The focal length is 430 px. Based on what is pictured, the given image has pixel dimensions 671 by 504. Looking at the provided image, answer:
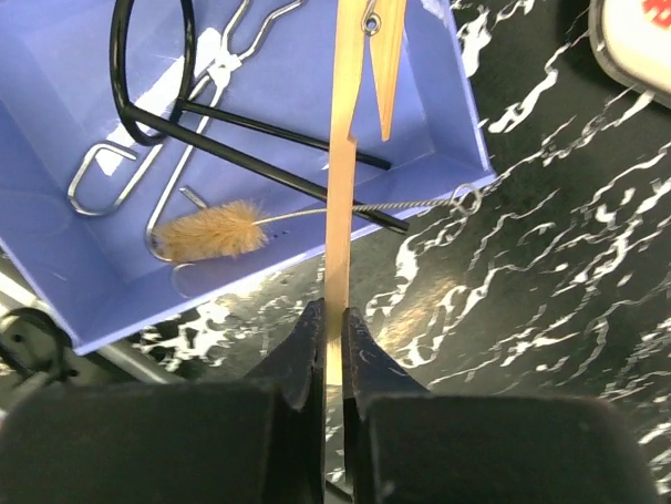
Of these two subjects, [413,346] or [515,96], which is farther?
[413,346]

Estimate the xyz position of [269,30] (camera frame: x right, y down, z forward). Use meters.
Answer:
(-0.036, -0.121, 0.237)

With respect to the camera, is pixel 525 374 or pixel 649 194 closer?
pixel 649 194

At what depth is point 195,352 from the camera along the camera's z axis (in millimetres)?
306

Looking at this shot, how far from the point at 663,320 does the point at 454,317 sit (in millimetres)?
188

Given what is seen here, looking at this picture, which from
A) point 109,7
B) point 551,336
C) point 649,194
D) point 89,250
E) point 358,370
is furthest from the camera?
point 551,336

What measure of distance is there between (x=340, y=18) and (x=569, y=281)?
0.297m

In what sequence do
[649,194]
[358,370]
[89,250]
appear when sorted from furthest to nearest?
[649,194]
[89,250]
[358,370]

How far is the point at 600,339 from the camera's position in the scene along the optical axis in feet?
1.151

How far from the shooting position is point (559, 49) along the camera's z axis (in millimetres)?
265

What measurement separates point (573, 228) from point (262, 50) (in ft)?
0.802

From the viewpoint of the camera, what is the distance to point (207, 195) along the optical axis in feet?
0.868

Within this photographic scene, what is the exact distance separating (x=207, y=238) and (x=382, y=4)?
15.3 centimetres

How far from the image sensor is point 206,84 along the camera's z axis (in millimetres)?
242

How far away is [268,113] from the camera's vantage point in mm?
253

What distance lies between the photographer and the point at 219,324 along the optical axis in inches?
11.83

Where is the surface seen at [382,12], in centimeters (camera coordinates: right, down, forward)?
(1.1, -5.7, 10.2)

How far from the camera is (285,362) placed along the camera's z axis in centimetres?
9.0

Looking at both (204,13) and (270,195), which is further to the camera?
(270,195)

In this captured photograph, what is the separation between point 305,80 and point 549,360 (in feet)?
0.951

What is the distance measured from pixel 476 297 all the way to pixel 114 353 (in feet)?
0.855

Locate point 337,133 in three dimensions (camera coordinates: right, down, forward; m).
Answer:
(0.000, -0.031, 0.115)

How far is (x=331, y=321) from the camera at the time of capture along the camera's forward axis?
142mm
